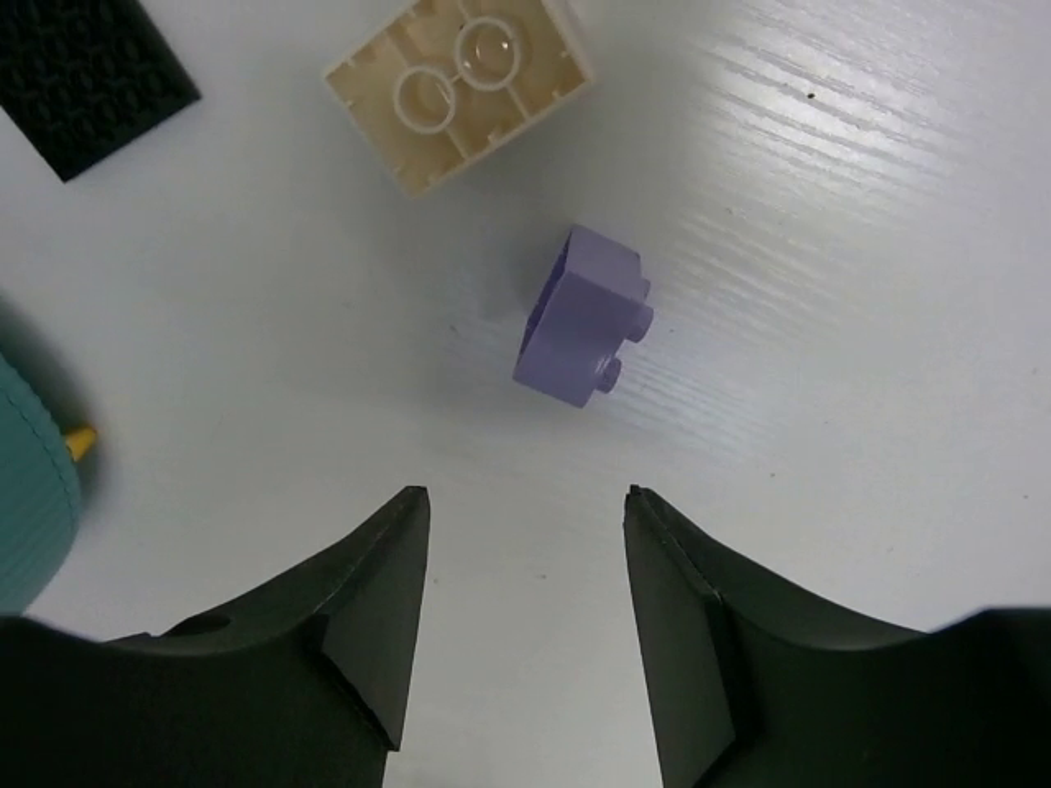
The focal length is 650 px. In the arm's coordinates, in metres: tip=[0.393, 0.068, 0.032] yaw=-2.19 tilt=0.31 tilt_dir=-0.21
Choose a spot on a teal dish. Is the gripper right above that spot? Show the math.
Teal dish: pixel (38, 471)
Spot straight below the gripper: (548, 382)
Offset right in the image: about -0.150 m
Offset up in the image: about -0.022 m
Image right, in the arm's axes = (cos(yaw), sin(yaw)) = (cos(-2.19), sin(-2.19)) = (-0.580, -0.814)
Image up, in the arm's axes = (-sin(yaw), cos(yaw)) = (0.814, -0.580)
Move = offset right * image right + offset up * image up = -0.150 * (-0.580, -0.814) + (-0.022) * (0.814, -0.580) = (0.069, 0.135) m
New position = tip + move = (0.393, 0.068) + (0.069, 0.135) = (0.462, 0.203) m
Distance to move = sqrt(0.069^2 + 0.135^2) = 0.152 m
Lined up (within 0.02 m)? 0.152 >= 0.02, so no
